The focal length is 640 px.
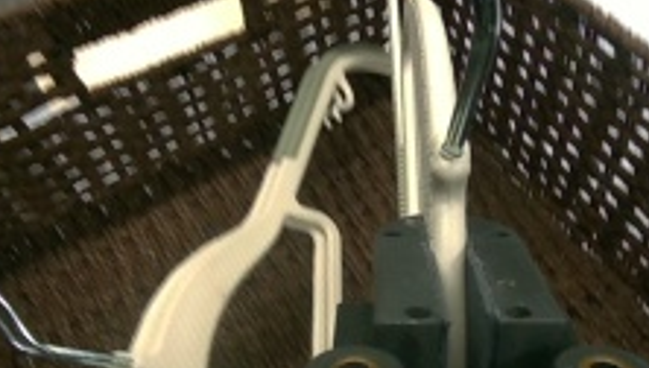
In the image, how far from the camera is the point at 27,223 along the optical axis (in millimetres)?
320

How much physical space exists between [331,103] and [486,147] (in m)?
0.09

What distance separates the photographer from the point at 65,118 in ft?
0.97

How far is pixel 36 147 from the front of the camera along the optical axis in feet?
0.97

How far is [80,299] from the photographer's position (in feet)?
1.01

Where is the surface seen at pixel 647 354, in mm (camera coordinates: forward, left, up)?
(262, -142, -75)

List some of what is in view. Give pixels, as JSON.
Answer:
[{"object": "thin cream hanger", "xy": [434, 80]}]

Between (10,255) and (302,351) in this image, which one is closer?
(302,351)

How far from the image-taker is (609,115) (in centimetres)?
24.5

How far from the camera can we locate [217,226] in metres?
0.33

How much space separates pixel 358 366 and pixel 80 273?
0.899ft

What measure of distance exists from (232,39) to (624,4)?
10.42 inches

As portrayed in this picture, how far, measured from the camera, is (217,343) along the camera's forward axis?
0.29 m

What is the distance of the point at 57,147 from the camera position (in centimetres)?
30.2

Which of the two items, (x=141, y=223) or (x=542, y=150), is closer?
(x=542, y=150)

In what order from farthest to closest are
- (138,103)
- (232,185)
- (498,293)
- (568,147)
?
(232,185) > (138,103) > (568,147) > (498,293)

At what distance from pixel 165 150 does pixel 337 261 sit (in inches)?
4.30

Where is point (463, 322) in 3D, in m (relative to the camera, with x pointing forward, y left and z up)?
(0.092, -0.021, -0.021)
